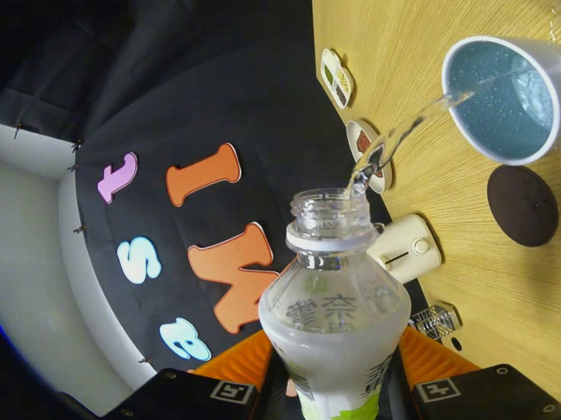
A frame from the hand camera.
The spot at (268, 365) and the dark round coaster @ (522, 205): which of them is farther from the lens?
the dark round coaster @ (522, 205)
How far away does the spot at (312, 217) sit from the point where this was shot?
0.084 m
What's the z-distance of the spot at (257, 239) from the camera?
0.767 m
